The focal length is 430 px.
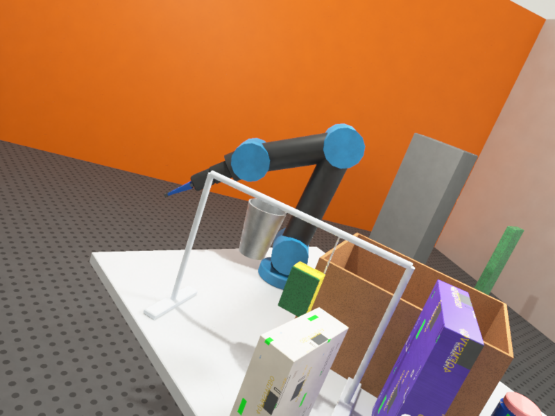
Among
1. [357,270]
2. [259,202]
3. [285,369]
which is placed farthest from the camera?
[357,270]

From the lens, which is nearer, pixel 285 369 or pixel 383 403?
pixel 285 369

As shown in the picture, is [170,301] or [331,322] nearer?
[331,322]

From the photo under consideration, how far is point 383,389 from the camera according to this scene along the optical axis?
82.8 centimetres

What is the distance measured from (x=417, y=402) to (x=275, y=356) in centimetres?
22.5

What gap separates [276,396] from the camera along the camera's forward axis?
593 millimetres

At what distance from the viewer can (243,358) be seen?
2.855 feet

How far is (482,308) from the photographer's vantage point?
41.70 inches

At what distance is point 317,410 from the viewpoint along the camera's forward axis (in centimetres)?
80.2

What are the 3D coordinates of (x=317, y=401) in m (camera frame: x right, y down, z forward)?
(0.077, 0.372, 0.825)

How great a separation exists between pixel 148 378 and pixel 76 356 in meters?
0.277

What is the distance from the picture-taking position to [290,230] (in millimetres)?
1195

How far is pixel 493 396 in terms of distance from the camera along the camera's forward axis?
105.7 centimetres

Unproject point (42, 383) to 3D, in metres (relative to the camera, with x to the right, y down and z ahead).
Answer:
(-0.787, 0.587, 1.439)

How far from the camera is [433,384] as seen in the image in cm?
61.4

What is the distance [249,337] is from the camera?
0.945m

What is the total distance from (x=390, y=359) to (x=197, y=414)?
0.401 metres

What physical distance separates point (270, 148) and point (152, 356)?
603 millimetres

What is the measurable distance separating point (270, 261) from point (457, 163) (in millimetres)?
1040

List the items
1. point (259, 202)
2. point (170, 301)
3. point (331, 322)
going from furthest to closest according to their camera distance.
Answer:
point (170, 301) → point (259, 202) → point (331, 322)

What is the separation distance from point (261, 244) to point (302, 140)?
1.362ft

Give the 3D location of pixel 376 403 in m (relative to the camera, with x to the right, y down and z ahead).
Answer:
(0.194, 0.383, 0.843)

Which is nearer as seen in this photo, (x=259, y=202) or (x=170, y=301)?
(x=259, y=202)
